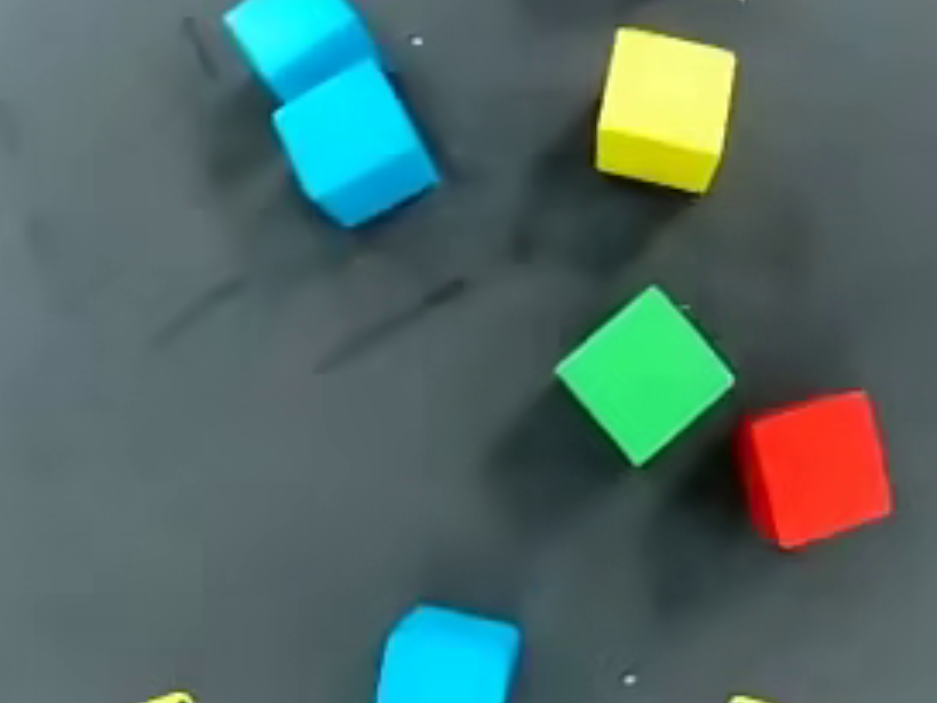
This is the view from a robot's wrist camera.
Estimate the camera's range to the green cube at (646, 375).
6.2 inches
To grasp the green cube at (646, 375), what opening width is needed?
1.2 inches
What's the straight distance from the red cube at (815, 464) over to the green cube at (646, 375)?
1.8 inches
